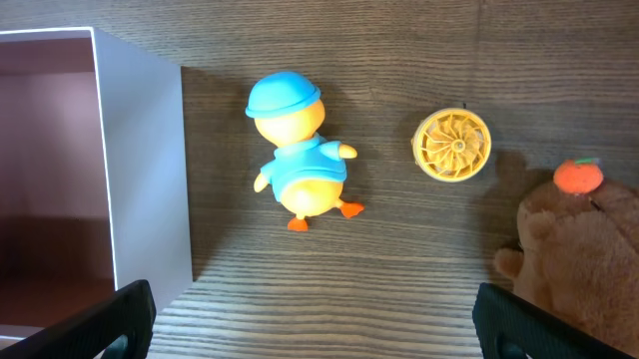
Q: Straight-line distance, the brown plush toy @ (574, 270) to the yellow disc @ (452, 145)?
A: 10.0 cm
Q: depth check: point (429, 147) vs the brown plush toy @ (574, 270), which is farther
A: point (429, 147)
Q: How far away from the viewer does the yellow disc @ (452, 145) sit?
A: 21.7 cm
